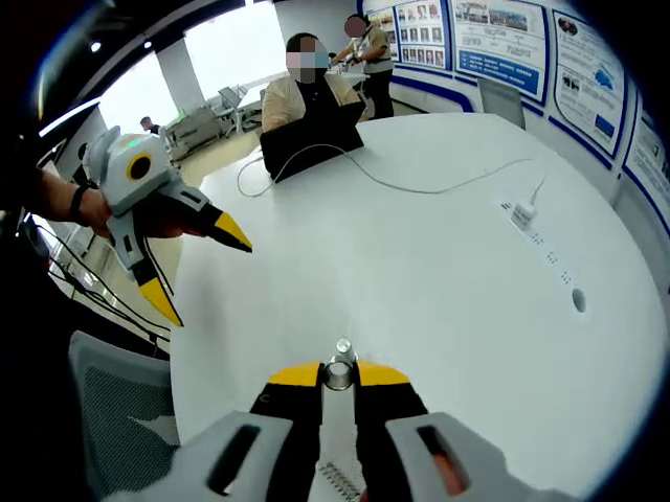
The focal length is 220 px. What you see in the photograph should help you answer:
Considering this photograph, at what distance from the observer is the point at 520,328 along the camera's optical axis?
0.615 feet

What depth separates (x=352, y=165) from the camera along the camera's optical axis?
42.7 cm

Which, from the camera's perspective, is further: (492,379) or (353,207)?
(353,207)

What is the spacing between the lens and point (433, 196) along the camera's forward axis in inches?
13.27

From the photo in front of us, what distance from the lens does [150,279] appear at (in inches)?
5.33

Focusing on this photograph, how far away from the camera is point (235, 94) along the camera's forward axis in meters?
1.64

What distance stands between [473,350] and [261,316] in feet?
0.82

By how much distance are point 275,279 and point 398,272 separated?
0.16m

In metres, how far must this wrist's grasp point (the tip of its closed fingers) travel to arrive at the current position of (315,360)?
0.10

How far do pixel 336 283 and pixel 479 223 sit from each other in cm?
23.9

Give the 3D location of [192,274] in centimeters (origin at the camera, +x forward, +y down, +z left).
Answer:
(31.3, 2.7, 25.0)

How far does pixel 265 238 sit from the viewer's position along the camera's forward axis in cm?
33.4

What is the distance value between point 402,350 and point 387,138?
494mm

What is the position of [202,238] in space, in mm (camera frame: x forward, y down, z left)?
(365, -38, 263)

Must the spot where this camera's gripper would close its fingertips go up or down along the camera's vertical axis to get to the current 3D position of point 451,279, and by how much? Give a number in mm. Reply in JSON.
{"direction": "up", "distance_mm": 36}

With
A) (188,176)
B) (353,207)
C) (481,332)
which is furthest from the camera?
(188,176)

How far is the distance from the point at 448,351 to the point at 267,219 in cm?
33.5

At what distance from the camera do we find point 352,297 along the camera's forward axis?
0.25 metres

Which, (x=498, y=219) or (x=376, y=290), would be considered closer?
(x=376, y=290)

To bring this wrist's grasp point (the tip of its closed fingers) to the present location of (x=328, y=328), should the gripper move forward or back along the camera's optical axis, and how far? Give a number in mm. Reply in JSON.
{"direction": "forward", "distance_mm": 109}

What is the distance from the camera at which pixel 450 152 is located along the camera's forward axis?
424mm

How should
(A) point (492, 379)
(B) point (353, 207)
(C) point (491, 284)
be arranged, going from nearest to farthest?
(A) point (492, 379) → (C) point (491, 284) → (B) point (353, 207)

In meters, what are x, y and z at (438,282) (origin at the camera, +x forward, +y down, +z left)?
(0.246, 0.029, -0.119)

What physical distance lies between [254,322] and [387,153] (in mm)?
423

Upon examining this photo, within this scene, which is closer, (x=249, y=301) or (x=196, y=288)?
(x=249, y=301)

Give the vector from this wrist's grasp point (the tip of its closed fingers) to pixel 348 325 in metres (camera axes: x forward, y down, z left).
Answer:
(0.108, 0.012, -0.006)

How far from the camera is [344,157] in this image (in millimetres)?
452
